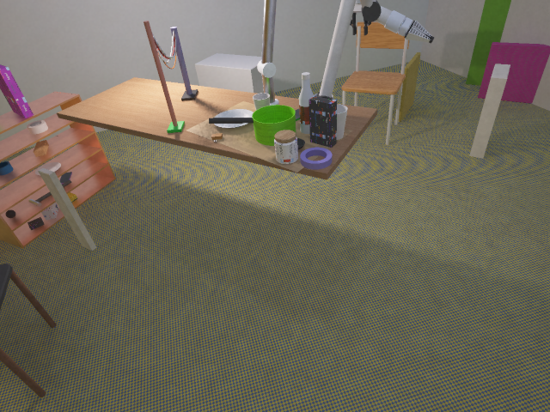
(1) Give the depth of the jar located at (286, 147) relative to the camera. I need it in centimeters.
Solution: 125 centimetres.
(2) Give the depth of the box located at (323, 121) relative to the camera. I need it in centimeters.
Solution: 131 centimetres.
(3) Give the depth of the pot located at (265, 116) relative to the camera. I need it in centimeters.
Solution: 150 centimetres.
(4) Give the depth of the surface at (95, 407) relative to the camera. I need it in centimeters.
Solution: 156 centimetres.
